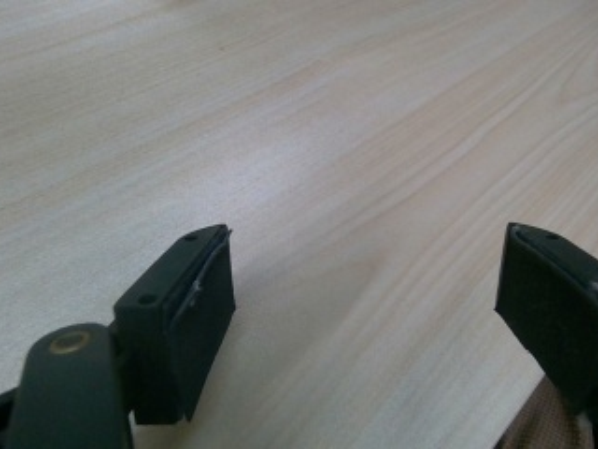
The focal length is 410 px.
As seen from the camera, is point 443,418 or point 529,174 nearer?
point 443,418

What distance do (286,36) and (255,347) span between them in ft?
0.395

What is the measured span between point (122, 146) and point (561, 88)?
208 millimetres

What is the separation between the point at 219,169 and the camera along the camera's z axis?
0.453 ft

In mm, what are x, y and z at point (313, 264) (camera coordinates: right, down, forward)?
(5, 13, 135)

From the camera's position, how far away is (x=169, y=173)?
13.3 centimetres

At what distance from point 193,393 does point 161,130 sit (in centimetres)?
9.1

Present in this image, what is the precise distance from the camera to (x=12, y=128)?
126 millimetres

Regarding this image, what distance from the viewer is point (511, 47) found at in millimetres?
200

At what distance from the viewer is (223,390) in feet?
0.381

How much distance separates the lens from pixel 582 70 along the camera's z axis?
0.686 feet

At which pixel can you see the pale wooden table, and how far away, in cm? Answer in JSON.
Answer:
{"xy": [303, 122], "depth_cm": 15.3}

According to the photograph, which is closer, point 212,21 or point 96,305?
point 96,305

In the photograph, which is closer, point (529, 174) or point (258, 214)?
point (258, 214)

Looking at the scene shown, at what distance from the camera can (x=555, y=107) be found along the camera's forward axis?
19.3cm

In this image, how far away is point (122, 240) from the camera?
12.3 cm

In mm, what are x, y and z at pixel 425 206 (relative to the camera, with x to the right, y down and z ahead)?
(49, -7, 154)

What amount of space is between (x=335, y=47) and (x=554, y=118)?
114 millimetres
